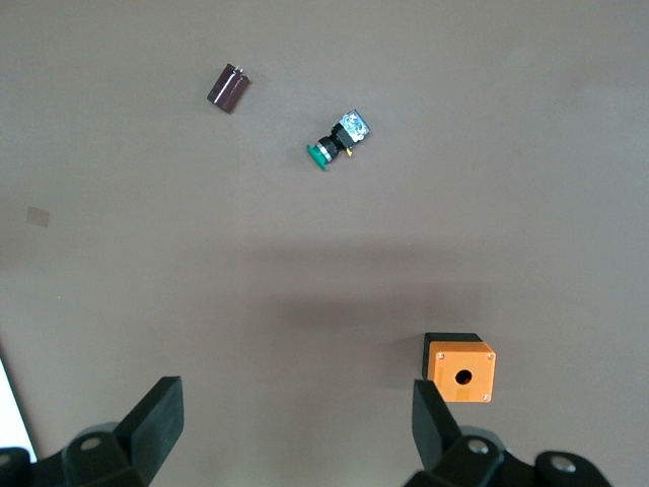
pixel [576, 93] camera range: 50.0 centimeters
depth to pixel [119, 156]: 51.8 centimeters
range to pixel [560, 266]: 54.3 centimeters
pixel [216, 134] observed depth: 51.2 centimeters
